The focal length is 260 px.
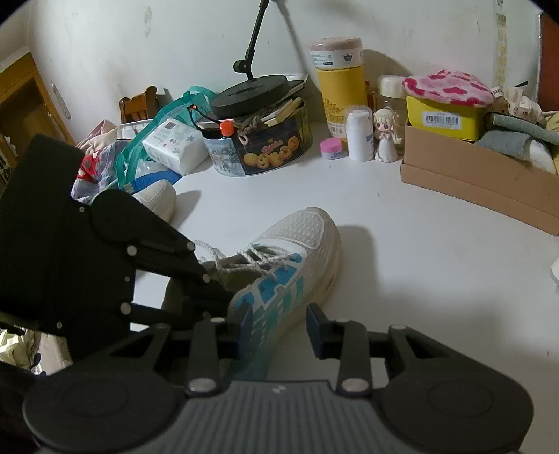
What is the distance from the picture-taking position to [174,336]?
0.289ft

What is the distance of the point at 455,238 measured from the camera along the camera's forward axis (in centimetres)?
28.1

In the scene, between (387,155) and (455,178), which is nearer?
(455,178)

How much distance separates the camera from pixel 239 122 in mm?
426

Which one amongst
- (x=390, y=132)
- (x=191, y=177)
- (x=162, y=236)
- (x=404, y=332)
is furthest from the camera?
(x=191, y=177)

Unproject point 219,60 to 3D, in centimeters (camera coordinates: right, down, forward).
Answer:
(-16.6, -52.2, 58.5)

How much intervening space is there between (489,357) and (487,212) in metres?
0.217

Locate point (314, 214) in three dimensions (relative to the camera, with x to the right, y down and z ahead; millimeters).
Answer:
(40, -36, 293)

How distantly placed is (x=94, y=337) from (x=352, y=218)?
32.5 centimetres

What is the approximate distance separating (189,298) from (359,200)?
285mm

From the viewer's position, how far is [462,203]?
1.025ft

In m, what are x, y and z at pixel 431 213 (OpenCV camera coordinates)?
(0.213, -0.047, 0.318)

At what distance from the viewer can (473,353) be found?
0.189 m

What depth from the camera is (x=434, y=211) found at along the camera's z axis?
31.9cm

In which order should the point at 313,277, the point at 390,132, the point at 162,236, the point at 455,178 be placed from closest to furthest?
the point at 162,236 → the point at 313,277 → the point at 455,178 → the point at 390,132

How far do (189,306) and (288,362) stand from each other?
0.122 m

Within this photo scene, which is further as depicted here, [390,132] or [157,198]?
[157,198]

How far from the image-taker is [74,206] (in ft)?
0.417

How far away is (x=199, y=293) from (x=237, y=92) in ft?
1.412

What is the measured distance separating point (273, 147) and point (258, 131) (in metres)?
0.043

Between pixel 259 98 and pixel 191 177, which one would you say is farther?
pixel 191 177

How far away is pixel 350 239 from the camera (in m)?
0.326

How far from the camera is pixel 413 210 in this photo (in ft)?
1.081
